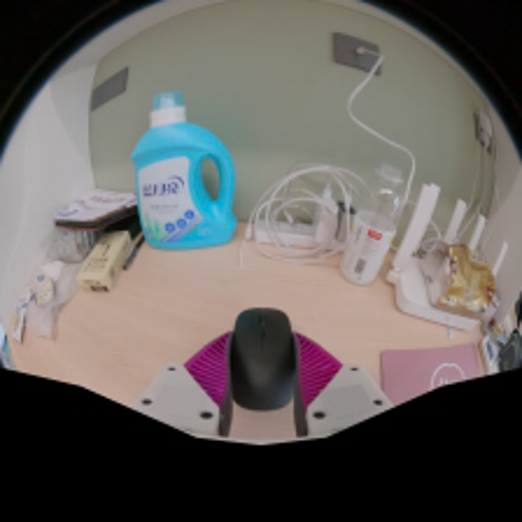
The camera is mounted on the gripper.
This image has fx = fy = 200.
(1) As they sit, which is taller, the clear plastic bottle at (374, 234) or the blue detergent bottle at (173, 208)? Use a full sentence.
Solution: The one that's taller is the blue detergent bottle.
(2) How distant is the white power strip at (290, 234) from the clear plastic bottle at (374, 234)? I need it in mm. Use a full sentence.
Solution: distance from the clear plastic bottle at (374, 234) to the white power strip at (290, 234) is roughly 154 mm
